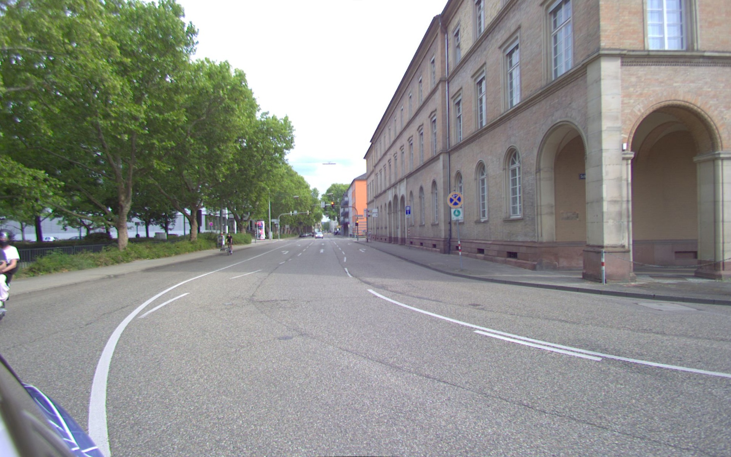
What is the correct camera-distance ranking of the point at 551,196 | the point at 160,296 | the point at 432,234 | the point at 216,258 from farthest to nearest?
the point at 216,258 → the point at 432,234 → the point at 551,196 → the point at 160,296

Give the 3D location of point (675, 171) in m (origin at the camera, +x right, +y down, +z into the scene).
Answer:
(11.11, -1.90, 13.35)

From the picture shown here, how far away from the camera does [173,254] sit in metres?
27.4

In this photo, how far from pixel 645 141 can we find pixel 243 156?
2903cm

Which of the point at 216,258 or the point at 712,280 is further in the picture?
the point at 216,258

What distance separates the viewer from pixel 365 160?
64.4 meters

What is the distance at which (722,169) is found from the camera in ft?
33.4

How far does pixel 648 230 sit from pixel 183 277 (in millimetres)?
17093

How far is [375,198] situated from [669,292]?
4362 centimetres

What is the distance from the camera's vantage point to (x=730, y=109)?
1017cm

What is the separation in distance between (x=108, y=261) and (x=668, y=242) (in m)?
24.1

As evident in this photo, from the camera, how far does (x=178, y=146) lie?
2186 cm

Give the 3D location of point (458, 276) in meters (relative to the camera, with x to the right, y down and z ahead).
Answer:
(3.42, 1.65, 13.17)

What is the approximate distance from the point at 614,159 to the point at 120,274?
17.9 metres

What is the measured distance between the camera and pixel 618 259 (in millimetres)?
9851

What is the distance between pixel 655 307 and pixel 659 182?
325 inches

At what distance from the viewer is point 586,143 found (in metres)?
10.7

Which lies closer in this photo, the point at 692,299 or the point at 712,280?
the point at 692,299

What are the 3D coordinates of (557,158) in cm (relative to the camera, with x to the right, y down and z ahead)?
(689, -231, 1325)

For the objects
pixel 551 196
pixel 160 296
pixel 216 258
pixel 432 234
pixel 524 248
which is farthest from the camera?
pixel 216 258

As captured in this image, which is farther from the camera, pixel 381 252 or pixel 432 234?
pixel 381 252

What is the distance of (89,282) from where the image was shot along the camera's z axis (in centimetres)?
1333

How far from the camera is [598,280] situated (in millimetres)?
10172
